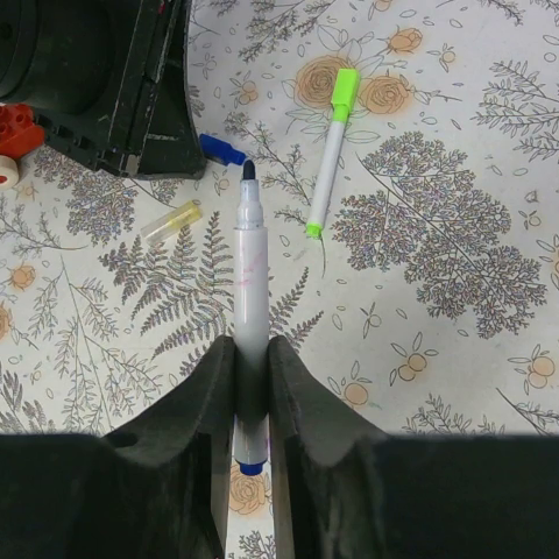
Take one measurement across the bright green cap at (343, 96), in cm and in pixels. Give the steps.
True span ≈ 3.3 cm
Edges: (338, 120), (350, 69)
Span in the image = sqrt((350 - 338)^2 + (120 - 69)^2) = 52 px
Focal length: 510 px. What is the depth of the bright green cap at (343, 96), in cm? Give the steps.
Depth = focal length * true span / span in the image = 510 * 3.3 / 52 = 32.4 cm
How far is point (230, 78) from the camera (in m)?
0.349
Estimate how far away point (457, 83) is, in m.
0.300
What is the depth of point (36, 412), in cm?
33.2
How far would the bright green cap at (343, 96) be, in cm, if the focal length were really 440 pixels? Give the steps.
Depth = focal length * true span / span in the image = 440 * 3.3 / 52 = 27.9 cm
